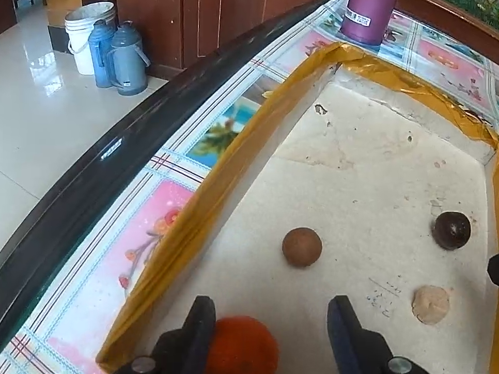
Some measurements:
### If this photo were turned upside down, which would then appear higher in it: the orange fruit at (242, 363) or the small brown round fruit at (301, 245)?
the orange fruit

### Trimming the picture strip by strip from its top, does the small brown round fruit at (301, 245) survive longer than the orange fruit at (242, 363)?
no

